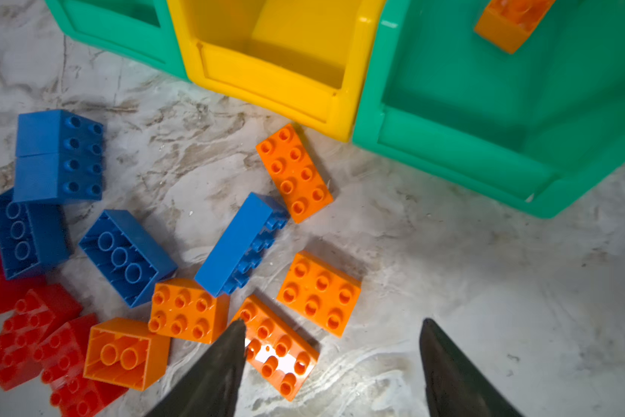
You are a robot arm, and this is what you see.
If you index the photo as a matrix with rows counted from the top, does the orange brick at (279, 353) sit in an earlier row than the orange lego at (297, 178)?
No.

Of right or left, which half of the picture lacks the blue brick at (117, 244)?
Right.

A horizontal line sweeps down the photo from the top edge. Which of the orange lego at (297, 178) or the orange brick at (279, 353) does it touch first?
The orange lego.

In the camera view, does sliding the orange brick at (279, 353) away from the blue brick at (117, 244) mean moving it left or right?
Right.

